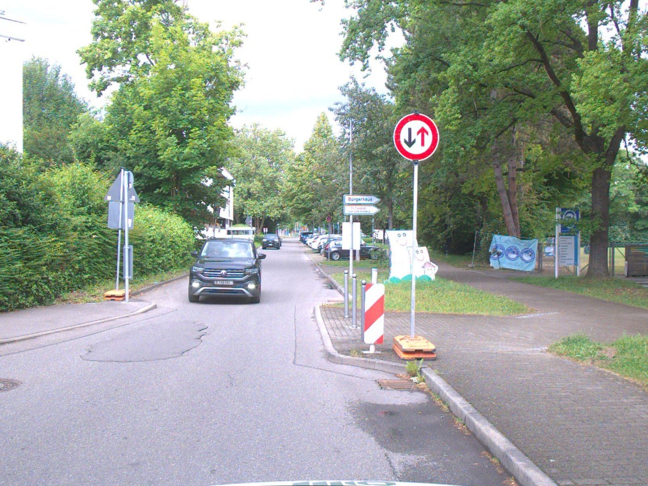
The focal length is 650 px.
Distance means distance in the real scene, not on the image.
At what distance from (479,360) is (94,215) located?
11749mm

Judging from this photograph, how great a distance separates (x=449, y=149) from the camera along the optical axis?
931 inches

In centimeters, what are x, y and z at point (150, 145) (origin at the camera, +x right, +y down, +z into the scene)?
(-812, -433, 3028)

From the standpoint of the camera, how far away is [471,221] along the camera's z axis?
1813 inches

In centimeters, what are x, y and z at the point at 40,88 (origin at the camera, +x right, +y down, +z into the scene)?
(-1495, -779, 3413)

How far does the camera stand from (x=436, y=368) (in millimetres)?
7511

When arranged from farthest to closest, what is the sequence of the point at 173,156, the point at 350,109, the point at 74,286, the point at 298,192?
the point at 298,192 > the point at 173,156 > the point at 350,109 > the point at 74,286

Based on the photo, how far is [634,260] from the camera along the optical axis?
3347 cm

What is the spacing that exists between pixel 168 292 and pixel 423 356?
12.3 meters

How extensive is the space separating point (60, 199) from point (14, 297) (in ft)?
7.82

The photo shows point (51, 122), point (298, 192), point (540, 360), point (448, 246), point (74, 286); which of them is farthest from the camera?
point (298, 192)

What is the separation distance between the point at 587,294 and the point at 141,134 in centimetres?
2105

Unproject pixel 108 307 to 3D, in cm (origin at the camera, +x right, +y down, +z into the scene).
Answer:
(-465, 132, 1404)

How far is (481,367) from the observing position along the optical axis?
7.48m

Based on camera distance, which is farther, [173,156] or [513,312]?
[173,156]

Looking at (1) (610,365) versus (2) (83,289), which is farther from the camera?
(2) (83,289)

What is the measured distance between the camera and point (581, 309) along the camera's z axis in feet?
55.3

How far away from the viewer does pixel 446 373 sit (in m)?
7.08

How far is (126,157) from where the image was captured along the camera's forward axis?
98.9ft

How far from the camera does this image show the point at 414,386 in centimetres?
711

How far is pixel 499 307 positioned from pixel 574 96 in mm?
5263

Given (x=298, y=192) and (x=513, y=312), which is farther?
(x=298, y=192)

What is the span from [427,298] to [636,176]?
781 inches
